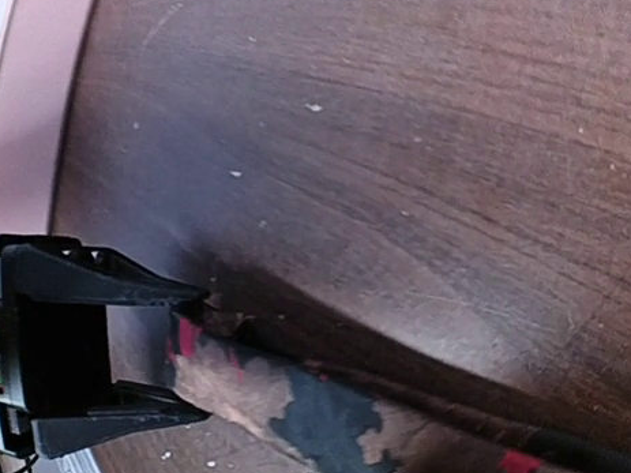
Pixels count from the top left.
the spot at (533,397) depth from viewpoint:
0.093 m
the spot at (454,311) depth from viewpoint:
0.110 m
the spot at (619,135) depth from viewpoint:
0.081 m
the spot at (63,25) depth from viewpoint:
0.366 m
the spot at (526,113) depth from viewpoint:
0.097 m
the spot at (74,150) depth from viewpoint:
0.379 m
